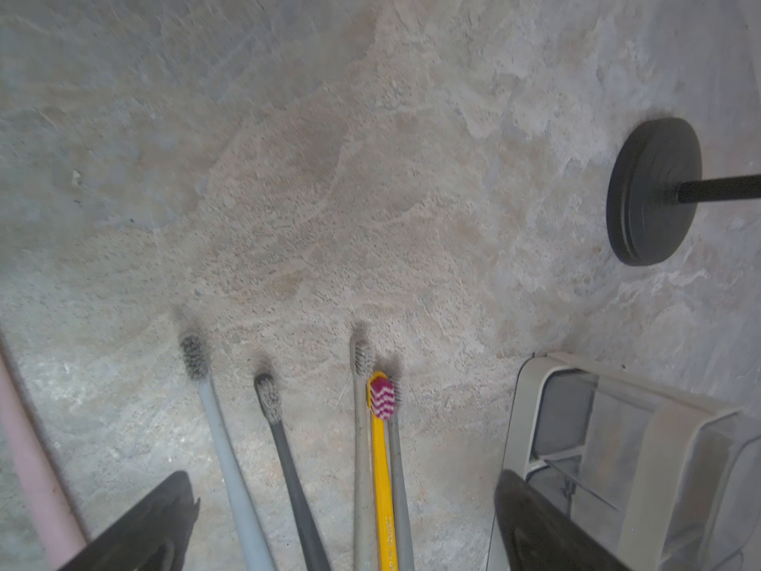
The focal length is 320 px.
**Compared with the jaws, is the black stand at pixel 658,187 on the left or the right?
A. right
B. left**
A

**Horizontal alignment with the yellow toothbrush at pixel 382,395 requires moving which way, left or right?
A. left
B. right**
B

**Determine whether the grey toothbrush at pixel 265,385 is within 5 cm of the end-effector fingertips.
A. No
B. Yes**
A

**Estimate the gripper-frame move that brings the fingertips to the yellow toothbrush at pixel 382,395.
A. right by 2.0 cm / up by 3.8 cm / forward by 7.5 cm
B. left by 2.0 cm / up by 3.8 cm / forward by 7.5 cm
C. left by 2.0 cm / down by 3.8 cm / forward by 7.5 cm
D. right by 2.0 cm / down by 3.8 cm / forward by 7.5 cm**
D

